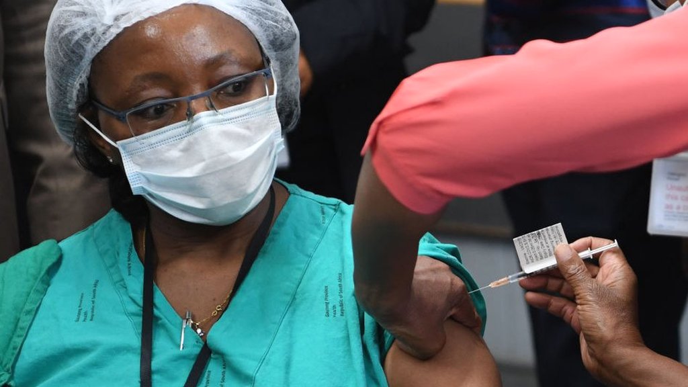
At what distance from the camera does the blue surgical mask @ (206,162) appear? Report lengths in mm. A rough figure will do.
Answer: 1160 mm
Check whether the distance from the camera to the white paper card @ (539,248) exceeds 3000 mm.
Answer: No
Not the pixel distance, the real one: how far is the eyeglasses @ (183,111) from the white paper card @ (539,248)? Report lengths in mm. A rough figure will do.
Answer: 298 mm
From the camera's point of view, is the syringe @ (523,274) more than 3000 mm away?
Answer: No
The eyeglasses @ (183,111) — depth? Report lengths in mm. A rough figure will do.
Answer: 1162 mm
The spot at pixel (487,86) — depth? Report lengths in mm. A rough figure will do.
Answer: 803 mm
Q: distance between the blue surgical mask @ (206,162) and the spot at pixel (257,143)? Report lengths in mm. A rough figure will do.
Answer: 46 mm
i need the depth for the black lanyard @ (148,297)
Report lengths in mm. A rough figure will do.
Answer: 1198 mm
